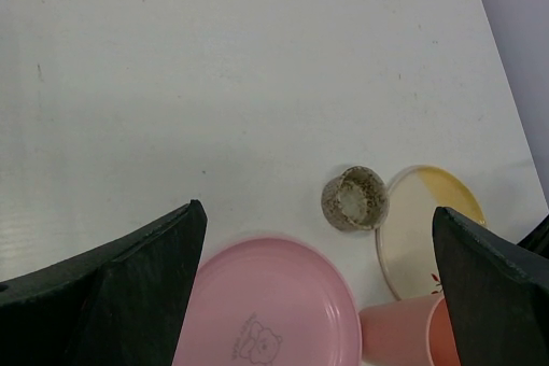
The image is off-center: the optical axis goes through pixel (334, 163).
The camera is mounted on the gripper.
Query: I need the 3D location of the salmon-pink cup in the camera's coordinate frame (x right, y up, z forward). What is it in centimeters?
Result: (6.5, -15.6, 37.0)
